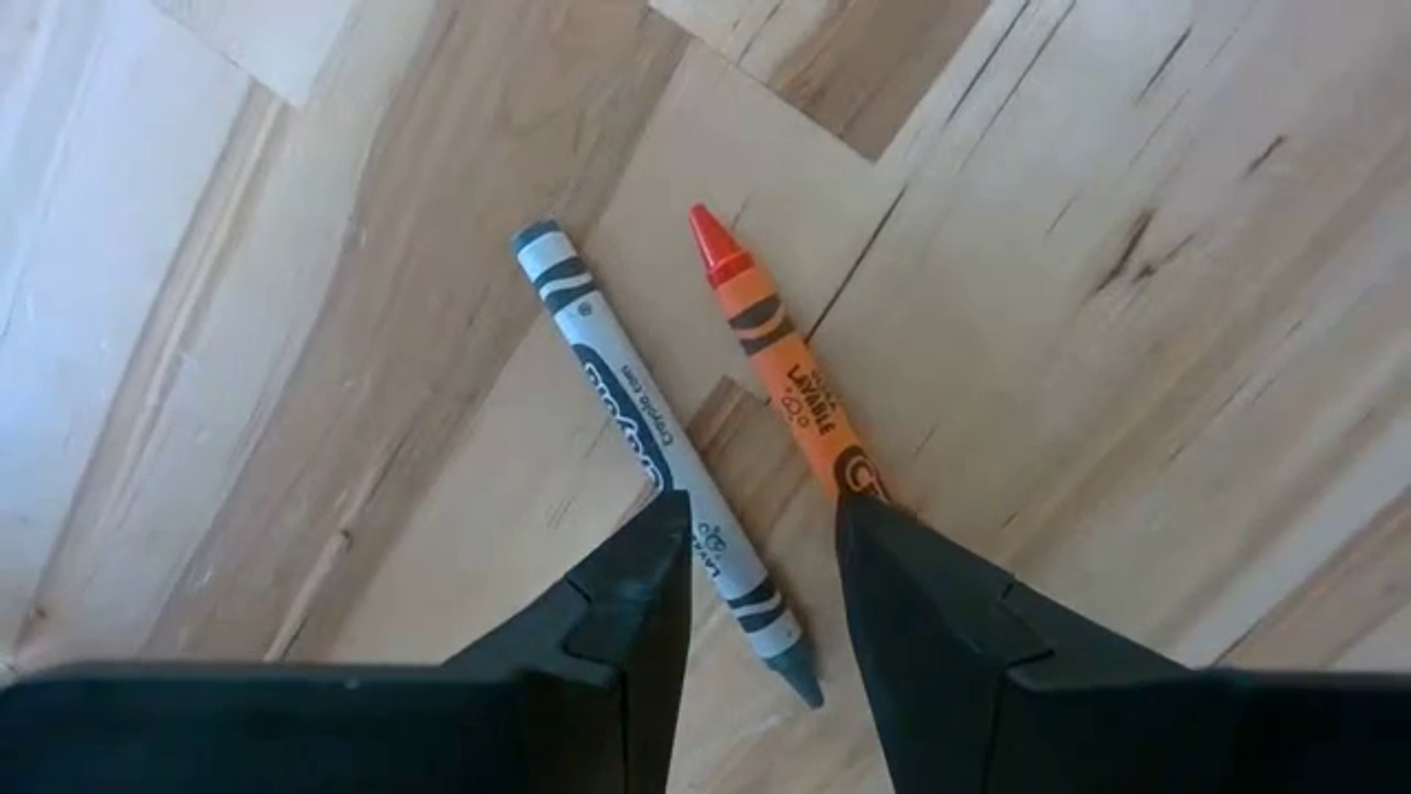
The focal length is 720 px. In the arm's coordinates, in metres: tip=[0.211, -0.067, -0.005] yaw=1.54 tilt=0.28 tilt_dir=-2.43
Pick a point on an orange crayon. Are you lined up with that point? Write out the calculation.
Orange crayon: pixel (785, 365)
Where the gripper would land: (782, 509)
Offset right in the image ≈ 0.001 m
Offset up in the image ≈ 0.025 m
Image right, in the arm's axes = (cos(yaw), sin(yaw)) = (cos(1.54), sin(1.54)) = (0.031, 1.000)
Image up, in the arm's axes = (-sin(yaw), cos(yaw)) = (-1.000, 0.031)
Move = offset right × image right + offset up × image up = 0.001 × (0.031, 1.000) + 0.025 × (-1.000, 0.031) = (-0.025, 0.002) m
Target = tip + move = (0.211, -0.067) + (-0.025, 0.002) = (0.186, -0.065) m
Length of the move = √((-0.025)² + 0.002²) = 0.025 m
Lined up (within 0.02 m)? 0.025 ≥ 0.02, so no
